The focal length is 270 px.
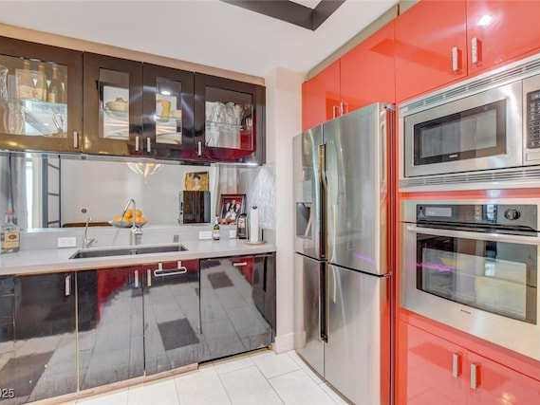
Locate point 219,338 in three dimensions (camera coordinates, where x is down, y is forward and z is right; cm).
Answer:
(107, 215, -40)

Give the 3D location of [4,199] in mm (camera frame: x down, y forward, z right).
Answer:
(-22, 2062, -2033)

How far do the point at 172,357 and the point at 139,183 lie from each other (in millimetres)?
1493

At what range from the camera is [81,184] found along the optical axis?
235 centimetres

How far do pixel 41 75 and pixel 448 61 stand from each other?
2.51 metres

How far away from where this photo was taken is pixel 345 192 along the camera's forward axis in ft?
5.84

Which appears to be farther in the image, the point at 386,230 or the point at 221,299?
the point at 221,299

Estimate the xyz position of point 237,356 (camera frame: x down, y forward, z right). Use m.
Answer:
(1.28, 2.29, -0.27)

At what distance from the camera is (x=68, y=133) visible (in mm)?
1910

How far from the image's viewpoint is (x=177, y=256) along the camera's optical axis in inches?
78.5

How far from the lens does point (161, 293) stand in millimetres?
1941

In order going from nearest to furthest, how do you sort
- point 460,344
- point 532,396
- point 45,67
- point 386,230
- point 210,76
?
point 532,396
point 460,344
point 386,230
point 45,67
point 210,76

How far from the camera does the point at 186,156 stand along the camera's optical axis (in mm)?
2287

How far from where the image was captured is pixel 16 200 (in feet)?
6.94

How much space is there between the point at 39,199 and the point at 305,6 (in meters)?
2.48

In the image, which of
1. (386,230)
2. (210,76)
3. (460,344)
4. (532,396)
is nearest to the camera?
(532,396)

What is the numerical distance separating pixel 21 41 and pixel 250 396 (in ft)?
9.21

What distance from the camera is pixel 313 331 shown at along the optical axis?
210 centimetres

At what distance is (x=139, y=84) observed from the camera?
210cm

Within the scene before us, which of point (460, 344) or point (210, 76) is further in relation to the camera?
point (210, 76)

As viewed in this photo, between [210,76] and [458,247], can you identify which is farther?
[210,76]

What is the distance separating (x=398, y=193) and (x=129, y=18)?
1.98 metres

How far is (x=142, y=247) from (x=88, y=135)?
3.24 feet
